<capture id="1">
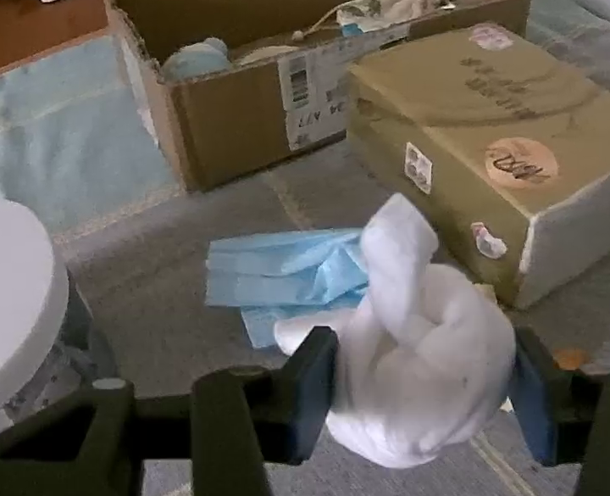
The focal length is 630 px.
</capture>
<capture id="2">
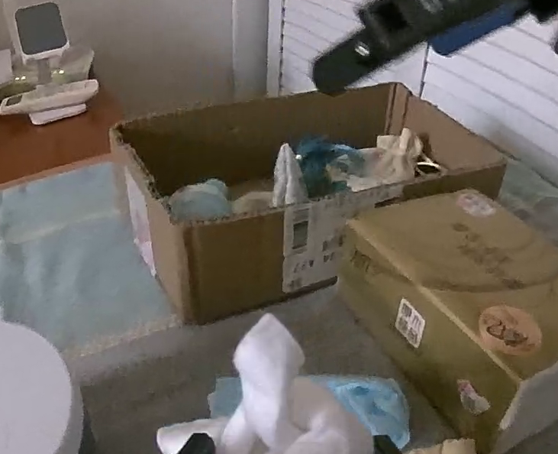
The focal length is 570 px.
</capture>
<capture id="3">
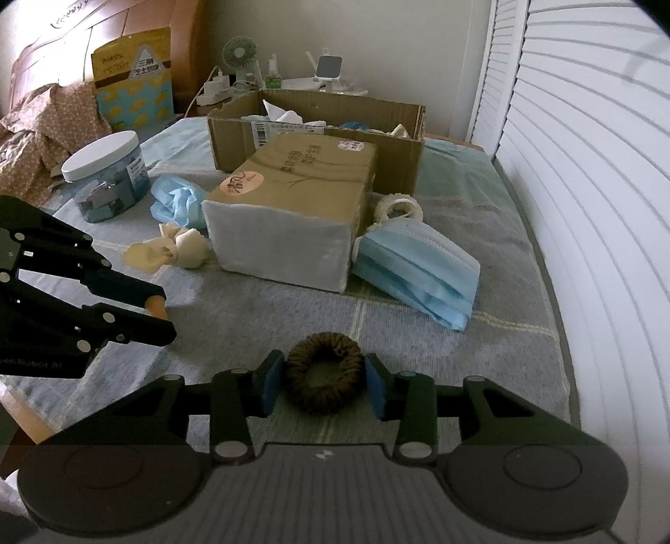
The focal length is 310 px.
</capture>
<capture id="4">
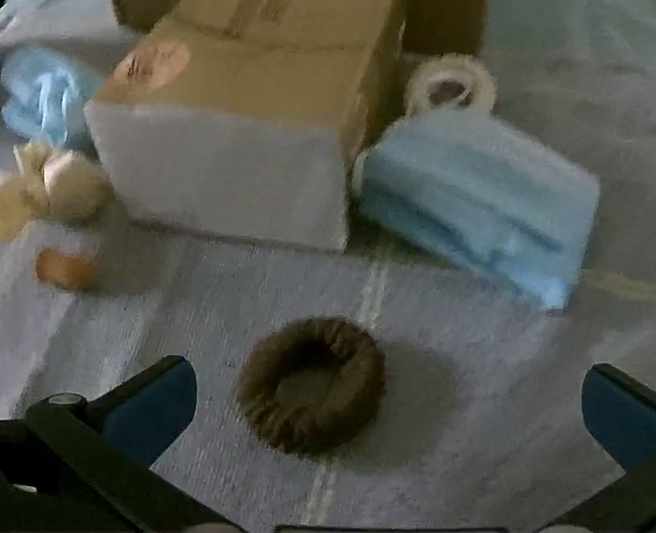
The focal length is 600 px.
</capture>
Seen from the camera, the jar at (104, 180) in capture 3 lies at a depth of 0.25 meters.
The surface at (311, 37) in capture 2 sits 0.90 meters from the camera.
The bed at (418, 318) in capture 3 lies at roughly 0.19 meters from the camera.
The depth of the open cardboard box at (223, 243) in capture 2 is 0.28 meters.
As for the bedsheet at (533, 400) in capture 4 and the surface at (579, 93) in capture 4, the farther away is the surface at (579, 93) in capture 4.
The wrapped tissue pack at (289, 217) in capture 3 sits 0.17 meters from the camera.
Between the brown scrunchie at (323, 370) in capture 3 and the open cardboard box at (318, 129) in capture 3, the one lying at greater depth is the open cardboard box.
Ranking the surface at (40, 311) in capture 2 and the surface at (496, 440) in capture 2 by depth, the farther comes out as the surface at (40, 311) in capture 2.
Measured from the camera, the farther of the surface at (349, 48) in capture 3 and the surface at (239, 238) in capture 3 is the surface at (349, 48) in capture 3.
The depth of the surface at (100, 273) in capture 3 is 0.15 meters.
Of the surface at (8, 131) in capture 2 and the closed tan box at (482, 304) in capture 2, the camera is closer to the closed tan box at (482, 304) in capture 2.
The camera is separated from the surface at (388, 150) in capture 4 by 0.20 meters.
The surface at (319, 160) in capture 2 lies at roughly 0.40 meters from the camera.
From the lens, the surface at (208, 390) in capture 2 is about 0.27 meters away.
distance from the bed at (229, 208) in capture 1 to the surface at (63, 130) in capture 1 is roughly 0.14 meters
